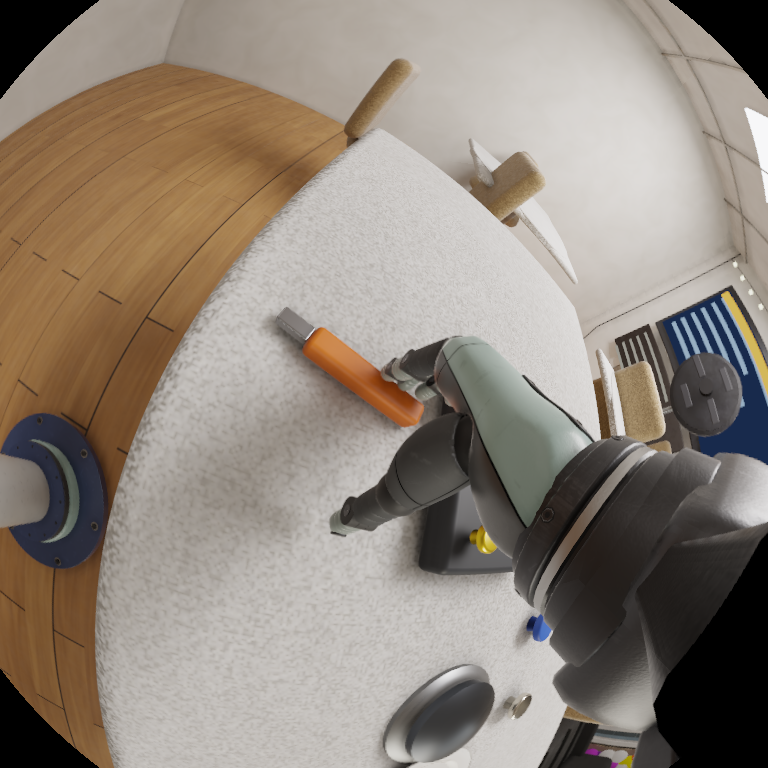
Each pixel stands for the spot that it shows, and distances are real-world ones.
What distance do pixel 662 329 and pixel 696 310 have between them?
548mm

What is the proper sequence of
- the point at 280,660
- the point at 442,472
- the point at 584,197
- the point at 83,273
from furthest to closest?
the point at 584,197
the point at 83,273
the point at 280,660
the point at 442,472

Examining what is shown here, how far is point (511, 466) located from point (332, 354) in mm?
160

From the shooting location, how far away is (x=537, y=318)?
1.735 ft

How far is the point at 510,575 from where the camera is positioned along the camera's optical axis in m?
0.267

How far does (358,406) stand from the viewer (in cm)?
23.0

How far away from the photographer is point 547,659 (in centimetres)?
26.1

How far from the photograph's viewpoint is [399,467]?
0.358 feet

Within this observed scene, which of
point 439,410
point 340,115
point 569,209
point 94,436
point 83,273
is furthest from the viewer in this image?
point 569,209

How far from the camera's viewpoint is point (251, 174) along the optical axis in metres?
1.197

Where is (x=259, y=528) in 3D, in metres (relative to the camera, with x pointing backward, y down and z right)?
(-0.158, 0.093, -0.081)

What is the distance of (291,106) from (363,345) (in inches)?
118.20

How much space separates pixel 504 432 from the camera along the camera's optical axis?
7.9cm

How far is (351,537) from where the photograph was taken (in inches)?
7.49

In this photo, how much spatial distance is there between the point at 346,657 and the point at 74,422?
1.021 metres

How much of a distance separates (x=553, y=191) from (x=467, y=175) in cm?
91.5

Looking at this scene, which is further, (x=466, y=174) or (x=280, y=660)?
(x=466, y=174)

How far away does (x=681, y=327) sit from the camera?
198.8 centimetres

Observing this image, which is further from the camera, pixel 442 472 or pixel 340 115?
pixel 340 115

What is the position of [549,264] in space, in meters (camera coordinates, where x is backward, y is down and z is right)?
(-2.909, -1.460, 2.022)

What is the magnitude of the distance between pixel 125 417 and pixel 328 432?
88.7 cm

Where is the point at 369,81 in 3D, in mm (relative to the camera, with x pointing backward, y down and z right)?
(-1540, -2690, -129)

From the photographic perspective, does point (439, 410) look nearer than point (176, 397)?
No
